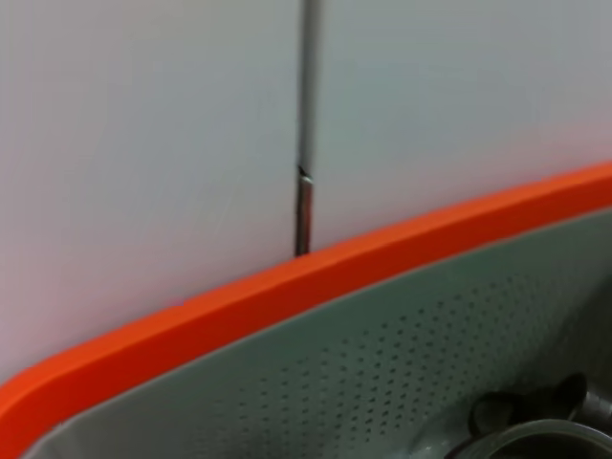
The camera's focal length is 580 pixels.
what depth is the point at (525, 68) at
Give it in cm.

22.9 centimetres

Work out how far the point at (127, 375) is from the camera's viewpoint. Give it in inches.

8.0 inches

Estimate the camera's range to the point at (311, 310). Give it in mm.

226 millimetres

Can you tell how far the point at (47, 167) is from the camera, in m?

0.172 metres

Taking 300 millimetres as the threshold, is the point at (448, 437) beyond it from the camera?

Yes

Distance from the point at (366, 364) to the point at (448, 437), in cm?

12.4 centimetres

